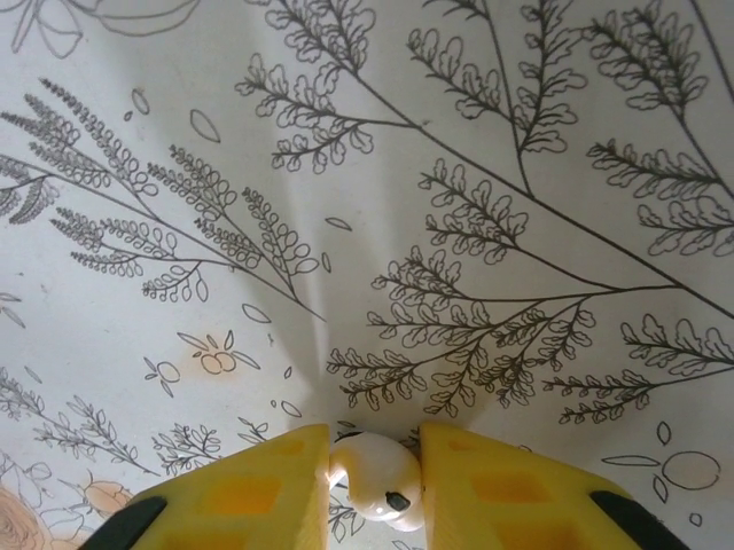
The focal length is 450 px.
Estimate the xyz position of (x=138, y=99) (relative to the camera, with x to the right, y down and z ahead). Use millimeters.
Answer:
(-42, -32, 80)

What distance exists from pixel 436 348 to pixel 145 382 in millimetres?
72

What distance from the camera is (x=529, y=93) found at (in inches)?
2.55

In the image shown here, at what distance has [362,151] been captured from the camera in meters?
0.074

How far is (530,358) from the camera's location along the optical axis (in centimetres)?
8.0

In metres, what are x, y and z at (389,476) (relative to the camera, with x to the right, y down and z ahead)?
(0.004, 0.039, 0.085)

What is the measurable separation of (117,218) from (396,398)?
68 millimetres

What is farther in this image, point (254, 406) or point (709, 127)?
point (254, 406)

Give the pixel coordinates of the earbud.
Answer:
(376, 476)

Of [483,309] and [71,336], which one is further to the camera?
[71,336]

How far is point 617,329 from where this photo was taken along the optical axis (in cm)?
7.4

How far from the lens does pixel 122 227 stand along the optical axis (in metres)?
0.092

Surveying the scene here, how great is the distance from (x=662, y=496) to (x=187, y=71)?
0.381 ft

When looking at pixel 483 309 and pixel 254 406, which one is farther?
pixel 254 406

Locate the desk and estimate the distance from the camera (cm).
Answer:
(482, 138), 6.9 cm

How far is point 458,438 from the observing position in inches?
3.21

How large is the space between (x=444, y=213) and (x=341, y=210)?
0.71 inches

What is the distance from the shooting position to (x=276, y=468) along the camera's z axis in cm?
7.2

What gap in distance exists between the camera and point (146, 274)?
9.5 cm
